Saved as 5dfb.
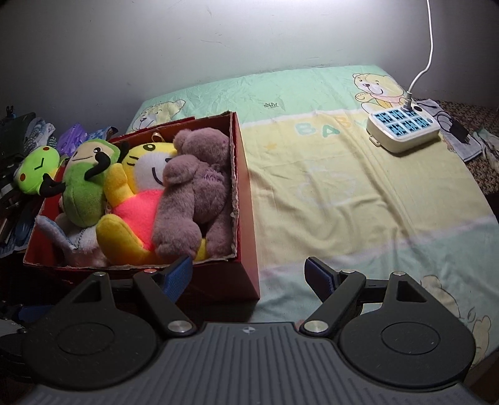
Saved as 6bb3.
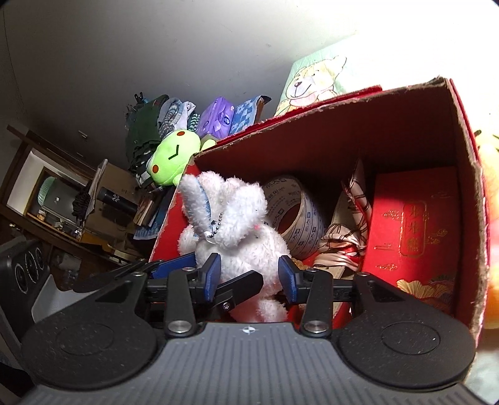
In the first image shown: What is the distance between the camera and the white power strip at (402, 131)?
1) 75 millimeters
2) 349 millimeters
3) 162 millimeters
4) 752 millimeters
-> 2) 349 millimeters
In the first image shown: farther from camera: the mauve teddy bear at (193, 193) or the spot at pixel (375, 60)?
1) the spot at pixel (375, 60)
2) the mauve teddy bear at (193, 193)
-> 1) the spot at pixel (375, 60)
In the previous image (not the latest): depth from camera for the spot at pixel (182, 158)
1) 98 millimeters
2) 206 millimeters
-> 2) 206 millimeters
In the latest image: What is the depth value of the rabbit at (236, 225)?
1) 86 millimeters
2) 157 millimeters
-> 2) 157 millimeters
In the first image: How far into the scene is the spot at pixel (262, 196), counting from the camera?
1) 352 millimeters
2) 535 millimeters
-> 1) 352 millimeters
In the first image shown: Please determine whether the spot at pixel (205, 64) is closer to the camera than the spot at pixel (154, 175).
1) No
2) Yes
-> 1) No
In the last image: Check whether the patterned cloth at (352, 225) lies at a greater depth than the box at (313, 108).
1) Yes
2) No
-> 1) Yes
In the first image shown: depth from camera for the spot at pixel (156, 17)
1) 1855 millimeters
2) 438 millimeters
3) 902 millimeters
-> 2) 438 millimeters
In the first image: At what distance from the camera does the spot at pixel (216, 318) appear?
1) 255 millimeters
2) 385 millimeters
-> 1) 255 millimeters
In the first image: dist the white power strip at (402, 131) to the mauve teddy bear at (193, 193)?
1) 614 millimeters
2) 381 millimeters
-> 2) 381 millimeters
